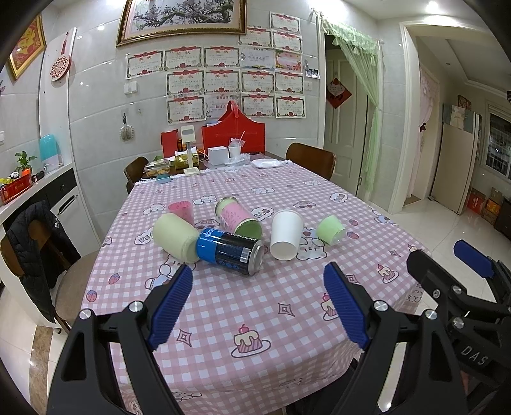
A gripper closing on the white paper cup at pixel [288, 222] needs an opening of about 58 millimeters.
